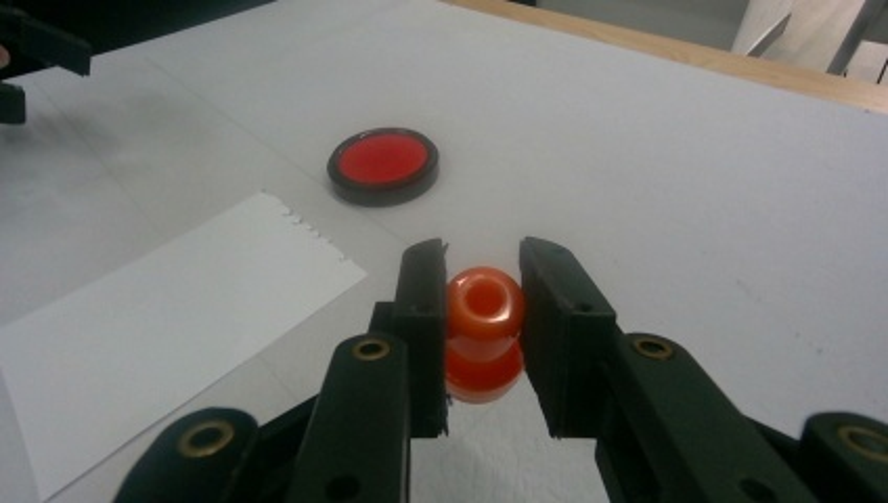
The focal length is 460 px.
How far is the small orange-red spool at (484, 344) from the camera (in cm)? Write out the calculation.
Actual size: about 2.9 cm
Endpoints: (483, 401), (487, 267)
Size in the image = sqrt((487 - 483)^2 + (401 - 267)^2) = 134 px
Distance from the camera = focal length * actual size / size in the image = 460 * 2.9 / 134 = 10.0 cm
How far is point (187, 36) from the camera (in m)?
0.493
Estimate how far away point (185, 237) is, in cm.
26.0
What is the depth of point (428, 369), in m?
0.075
